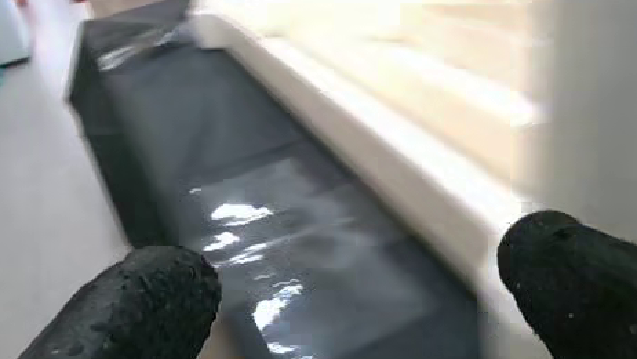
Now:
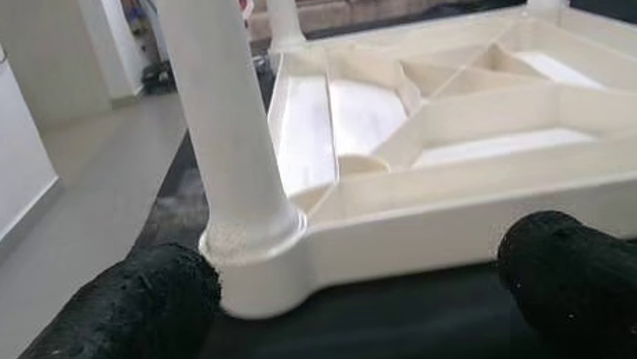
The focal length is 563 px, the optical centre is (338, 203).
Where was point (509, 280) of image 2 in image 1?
on the gripper
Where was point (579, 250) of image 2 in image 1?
on the gripper
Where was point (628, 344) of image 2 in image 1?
on the gripper
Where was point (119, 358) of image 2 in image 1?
on the gripper
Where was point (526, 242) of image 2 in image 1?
on the gripper
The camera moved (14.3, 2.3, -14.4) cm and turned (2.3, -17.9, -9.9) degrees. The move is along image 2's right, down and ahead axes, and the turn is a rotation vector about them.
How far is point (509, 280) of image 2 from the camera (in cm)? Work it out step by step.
Same point in image 1: it moves with the camera, so can't triangulate
Estimated depth ≈ 10.2 cm
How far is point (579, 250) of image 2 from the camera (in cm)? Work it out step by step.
Same point in image 1: it moves with the camera, so can't triangulate
Estimated depth ≈ 8.3 cm
